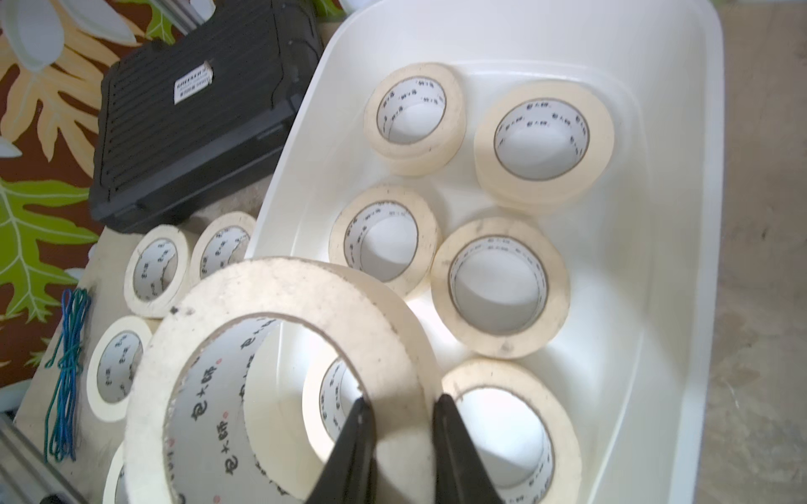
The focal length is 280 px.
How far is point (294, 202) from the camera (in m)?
0.292
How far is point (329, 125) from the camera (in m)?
0.311
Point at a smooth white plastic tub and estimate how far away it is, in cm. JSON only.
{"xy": [662, 69], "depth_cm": 23.0}
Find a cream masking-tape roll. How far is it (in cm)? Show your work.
Position in the image: (416, 106)
Edges: (392, 72), (442, 166)
Apparent span = sqrt((442 - 392)^2 + (166 - 72)^2) = 106 px
Actual span: about 12.1 cm
Distance = focal length * actual span / apparent span = 280 * 12.1 / 106 = 32.0 cm
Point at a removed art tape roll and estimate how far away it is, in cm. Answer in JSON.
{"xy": [155, 280], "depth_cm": 40.9}
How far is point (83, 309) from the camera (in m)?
0.441
